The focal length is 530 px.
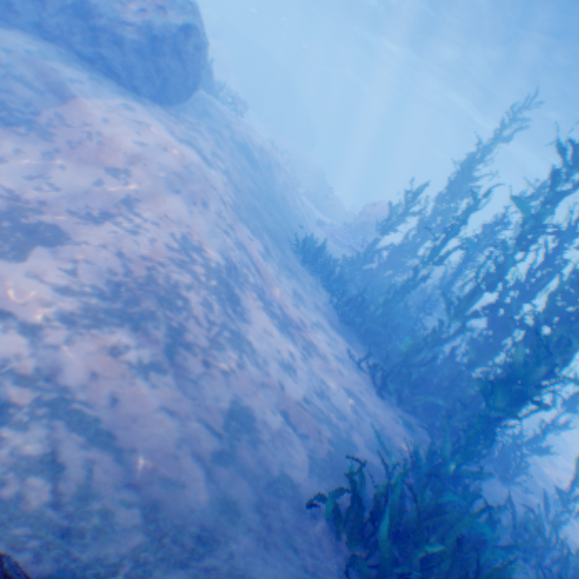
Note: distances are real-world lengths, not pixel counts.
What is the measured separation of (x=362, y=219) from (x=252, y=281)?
1426 centimetres

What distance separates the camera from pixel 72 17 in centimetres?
1220

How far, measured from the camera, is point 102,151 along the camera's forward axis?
8.93 meters

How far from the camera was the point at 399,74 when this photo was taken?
47769 mm

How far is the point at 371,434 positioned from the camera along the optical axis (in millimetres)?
8166

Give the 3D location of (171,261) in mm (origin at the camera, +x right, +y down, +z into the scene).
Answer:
(-1681, -445, 7672)

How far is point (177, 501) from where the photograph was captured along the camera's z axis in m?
4.86

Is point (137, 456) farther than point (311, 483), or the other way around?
point (311, 483)

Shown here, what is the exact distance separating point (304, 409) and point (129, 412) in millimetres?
2660

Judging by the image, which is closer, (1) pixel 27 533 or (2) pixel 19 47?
(1) pixel 27 533

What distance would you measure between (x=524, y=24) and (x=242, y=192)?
17.6 metres

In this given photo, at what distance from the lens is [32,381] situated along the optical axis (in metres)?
5.12

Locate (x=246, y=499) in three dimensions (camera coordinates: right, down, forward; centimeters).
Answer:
(-39, 192, 526)

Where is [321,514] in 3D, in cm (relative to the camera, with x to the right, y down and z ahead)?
(33, 223, 570)

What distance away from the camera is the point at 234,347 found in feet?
23.5

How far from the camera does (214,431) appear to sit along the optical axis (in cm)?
571

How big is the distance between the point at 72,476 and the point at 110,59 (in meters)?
10.5

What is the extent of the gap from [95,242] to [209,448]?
3.31 m

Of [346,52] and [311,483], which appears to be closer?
[311,483]

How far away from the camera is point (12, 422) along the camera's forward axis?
15.5ft

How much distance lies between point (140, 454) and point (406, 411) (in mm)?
6198

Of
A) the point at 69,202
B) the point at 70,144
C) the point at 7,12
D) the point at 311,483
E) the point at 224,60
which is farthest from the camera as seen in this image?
the point at 224,60

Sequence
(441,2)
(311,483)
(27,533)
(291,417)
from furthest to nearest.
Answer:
1. (441,2)
2. (291,417)
3. (311,483)
4. (27,533)
